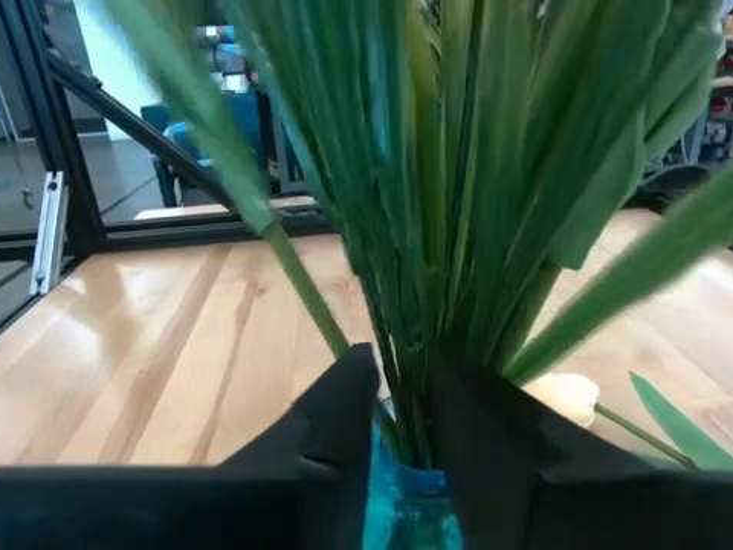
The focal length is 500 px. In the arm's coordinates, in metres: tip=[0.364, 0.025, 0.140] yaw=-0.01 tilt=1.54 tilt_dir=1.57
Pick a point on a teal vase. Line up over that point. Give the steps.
Teal vase: pixel (411, 521)
Going straight down, the gripper lands at: (406, 362)
Gap right in the image: about -0.002 m
Gap up in the image: about -0.012 m
Image right, in the arm's axes = (cos(yaw), sin(yaw)) = (cos(-0.01), sin(-0.01)) = (1.000, -0.010)
Image up, in the arm's axes = (-sin(yaw), cos(yaw)) = (0.010, 1.000)
Move = gap right * image right + gap up * image up = -0.002 * (1.000, -0.010) + (-0.012) * (0.010, 1.000) = (-0.002, -0.012) m
Goal = tip + move = (0.364, 0.025) + (-0.002, -0.012) = (0.362, 0.013) m
Distance to move = sqrt((-0.002)^2 + (-0.012)^2) = 0.012 m
Already lined up (within 0.02 m)? 0.012 < 0.02, so yes
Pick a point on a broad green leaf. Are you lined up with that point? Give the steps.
Broad green leaf: pixel (707, 452)
Going straight down, the gripper lands at: (406, 362)
Gap right in the image: about 0.158 m
Gap up in the image: about 0.110 m, after correcting for the viewing angle (in raw pixels, the point is below the landing spot)
Image right, in the arm's axes = (cos(yaw), sin(yaw)) = (cos(-0.01), sin(-0.01)) = (1.000, -0.010)
Image up, in the arm's axes = (-sin(yaw), cos(yaw)) = (0.010, 1.000)
Move = gap right * image right + gap up * image up = 0.158 * (1.000, -0.010) + 0.110 * (0.010, 1.000) = (0.159, 0.108) m
Goal = tip + move = (0.364, 0.025) + (0.159, 0.108) = (0.523, 0.133) m
Distance to move = sqrt(0.159^2 + 0.108^2) = 0.192 m
Lined up (within 0.02 m)? 0.192 >= 0.02, so no
